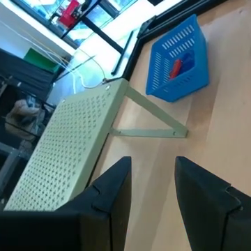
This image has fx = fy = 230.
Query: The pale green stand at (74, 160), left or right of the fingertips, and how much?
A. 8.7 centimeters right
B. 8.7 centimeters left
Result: B. 8.7 centimeters left
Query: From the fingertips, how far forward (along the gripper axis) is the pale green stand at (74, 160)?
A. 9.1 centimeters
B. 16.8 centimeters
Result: B. 16.8 centimeters
